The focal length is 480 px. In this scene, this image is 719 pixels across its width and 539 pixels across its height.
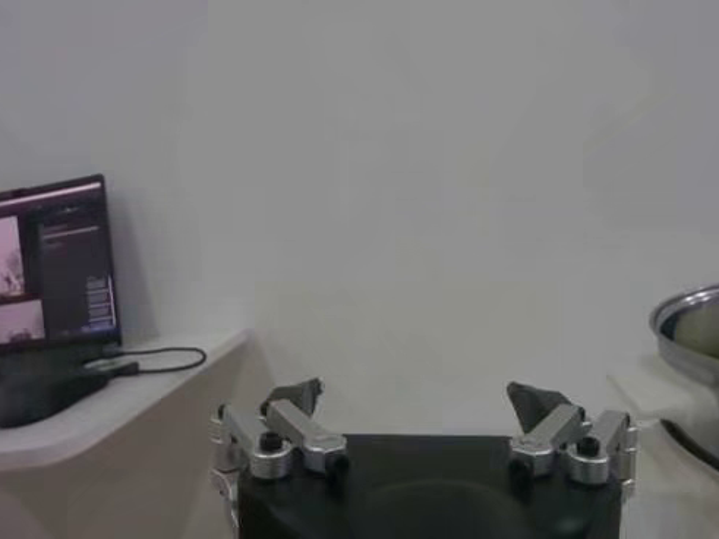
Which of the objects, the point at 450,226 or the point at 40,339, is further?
the point at 40,339

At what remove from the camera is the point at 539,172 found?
60.8 centimetres

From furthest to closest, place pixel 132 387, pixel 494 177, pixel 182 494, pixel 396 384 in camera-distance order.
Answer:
1. pixel 182 494
2. pixel 396 384
3. pixel 494 177
4. pixel 132 387

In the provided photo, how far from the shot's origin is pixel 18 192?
751mm

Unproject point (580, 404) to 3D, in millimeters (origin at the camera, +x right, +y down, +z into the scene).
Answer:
(304, 186, 636)

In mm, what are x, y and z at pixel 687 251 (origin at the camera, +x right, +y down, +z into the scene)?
(418, -23, 578)

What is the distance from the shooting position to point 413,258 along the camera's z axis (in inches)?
25.99

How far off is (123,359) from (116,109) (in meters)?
0.37

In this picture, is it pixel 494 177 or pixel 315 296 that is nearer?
pixel 494 177

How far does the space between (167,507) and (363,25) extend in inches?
31.51

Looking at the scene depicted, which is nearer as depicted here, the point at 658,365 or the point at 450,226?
the point at 658,365

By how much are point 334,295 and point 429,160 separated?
0.23 metres

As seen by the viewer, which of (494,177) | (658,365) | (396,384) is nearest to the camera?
(658,365)

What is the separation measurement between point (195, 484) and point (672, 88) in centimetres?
89.3

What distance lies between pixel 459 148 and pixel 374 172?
118 mm

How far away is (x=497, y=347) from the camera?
2.134 ft

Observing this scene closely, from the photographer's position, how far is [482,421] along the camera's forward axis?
67.0 cm

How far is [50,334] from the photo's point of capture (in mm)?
736

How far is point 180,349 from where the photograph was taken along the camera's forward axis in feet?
2.08

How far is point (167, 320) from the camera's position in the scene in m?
0.76

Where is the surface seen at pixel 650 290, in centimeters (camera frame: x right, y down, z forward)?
(37.9, 2.8, 59.5)

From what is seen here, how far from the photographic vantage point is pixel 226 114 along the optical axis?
2.277 feet

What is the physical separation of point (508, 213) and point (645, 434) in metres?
0.33
